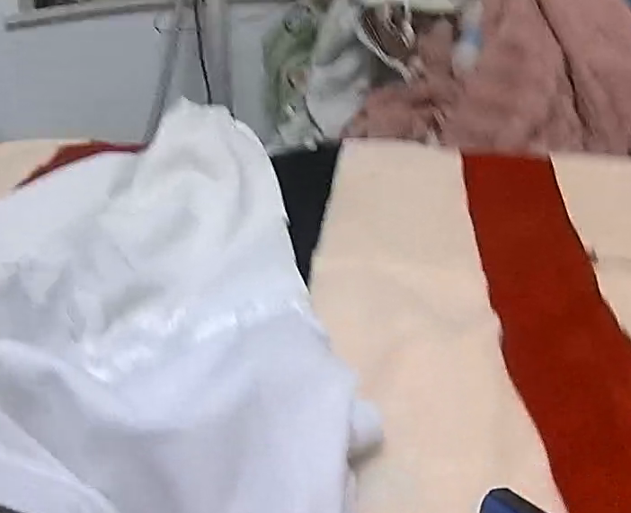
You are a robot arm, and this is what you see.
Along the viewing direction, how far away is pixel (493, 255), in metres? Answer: Around 0.455 metres.
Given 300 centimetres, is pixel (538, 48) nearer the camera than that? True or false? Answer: True
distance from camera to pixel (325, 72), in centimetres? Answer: Depth: 126.8 centimetres.
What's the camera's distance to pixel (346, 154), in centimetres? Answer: Around 64.4 centimetres.
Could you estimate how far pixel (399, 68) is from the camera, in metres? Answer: 1.194 metres.
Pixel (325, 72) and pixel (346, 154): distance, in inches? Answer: They're about 26.6 inches apart.
